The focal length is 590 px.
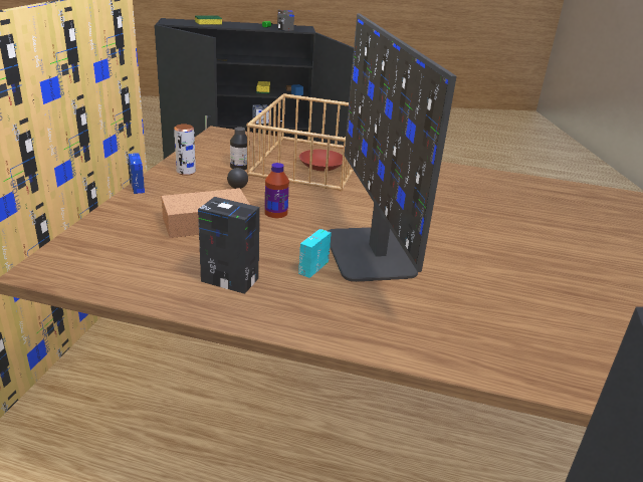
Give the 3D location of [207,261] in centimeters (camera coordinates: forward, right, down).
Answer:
(116.2, -22.5, 4.1)

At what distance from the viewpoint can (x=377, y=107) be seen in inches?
48.01

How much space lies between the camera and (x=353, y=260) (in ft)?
4.222

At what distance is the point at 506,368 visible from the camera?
3.363 feet

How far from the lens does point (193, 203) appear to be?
1.366 metres

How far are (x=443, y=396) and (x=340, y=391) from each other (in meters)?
0.324

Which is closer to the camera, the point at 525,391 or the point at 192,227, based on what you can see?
the point at 525,391

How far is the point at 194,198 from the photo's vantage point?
1.390m

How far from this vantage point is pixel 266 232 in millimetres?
1392

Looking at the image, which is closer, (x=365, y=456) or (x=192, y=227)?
(x=192, y=227)

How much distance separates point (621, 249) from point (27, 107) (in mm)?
1543

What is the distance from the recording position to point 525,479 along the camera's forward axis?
157.9 centimetres

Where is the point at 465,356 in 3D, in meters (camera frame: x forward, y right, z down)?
(1.044, 0.256, 0.206)

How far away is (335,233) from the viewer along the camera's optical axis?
138.9 cm

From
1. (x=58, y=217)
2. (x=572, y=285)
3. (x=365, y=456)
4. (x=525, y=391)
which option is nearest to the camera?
(x=525, y=391)

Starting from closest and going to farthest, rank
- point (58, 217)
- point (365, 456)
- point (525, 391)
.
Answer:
point (525, 391) < point (365, 456) < point (58, 217)

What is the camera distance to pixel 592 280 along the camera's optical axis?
1300 mm

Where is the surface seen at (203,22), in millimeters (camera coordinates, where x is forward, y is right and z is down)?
(2754, -553, -1024)

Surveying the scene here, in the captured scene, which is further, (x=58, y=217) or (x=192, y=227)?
(x=58, y=217)

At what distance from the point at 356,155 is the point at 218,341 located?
1.874 ft

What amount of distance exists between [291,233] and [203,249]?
29.5 centimetres

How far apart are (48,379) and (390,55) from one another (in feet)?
4.587

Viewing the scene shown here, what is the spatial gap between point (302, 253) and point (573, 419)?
580 millimetres
